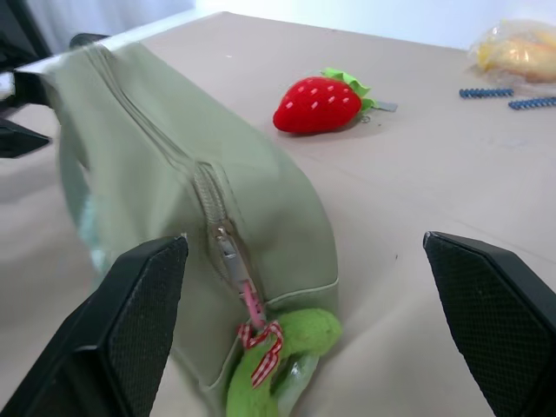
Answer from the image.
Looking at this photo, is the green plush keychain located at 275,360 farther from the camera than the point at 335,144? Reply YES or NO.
NO

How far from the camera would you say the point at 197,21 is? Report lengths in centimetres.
86 cm

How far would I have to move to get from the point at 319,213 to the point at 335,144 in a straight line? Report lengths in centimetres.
23 cm

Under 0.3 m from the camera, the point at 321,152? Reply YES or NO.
NO

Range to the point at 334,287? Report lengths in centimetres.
17 cm

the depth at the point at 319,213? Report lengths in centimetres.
16 cm

